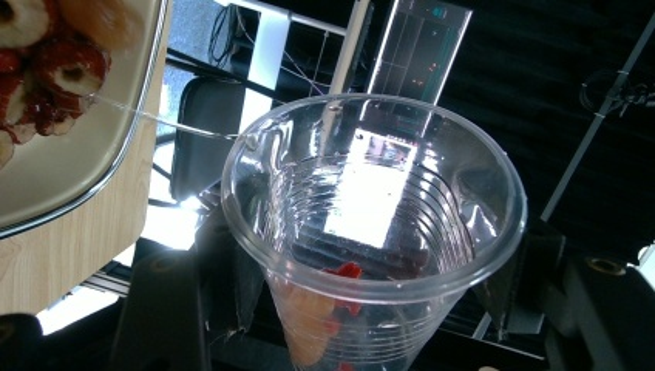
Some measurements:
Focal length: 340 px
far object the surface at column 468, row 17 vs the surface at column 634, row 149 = the surface at column 634, row 149
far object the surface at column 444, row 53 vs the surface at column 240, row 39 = the surface at column 240, row 39
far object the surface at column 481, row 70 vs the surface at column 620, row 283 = the surface at column 481, row 70
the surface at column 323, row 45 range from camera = 5.4 ft
